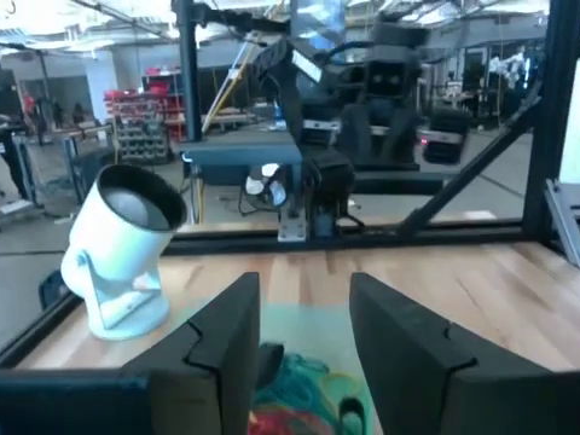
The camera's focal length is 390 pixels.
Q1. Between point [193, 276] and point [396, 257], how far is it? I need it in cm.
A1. Approximately 32.7 cm.

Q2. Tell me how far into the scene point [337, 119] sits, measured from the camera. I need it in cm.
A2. Around 46.9 cm.

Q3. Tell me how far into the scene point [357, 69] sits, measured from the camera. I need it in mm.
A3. The camera is 513 mm from point [357, 69].

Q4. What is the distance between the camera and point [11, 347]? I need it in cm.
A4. 42.4 cm, roughly.

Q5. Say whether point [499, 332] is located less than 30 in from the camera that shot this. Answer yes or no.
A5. Yes.

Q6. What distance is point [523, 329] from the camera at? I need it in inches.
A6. Point [523, 329] sits about 17.6 in away.

